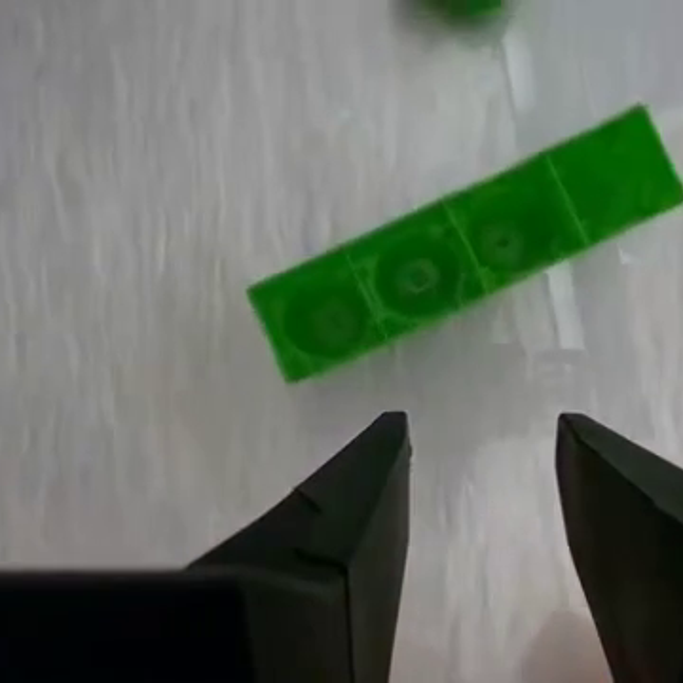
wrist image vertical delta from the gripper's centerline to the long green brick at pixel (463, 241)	0.8 inches up
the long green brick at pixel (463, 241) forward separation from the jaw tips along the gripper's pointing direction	3.2 inches
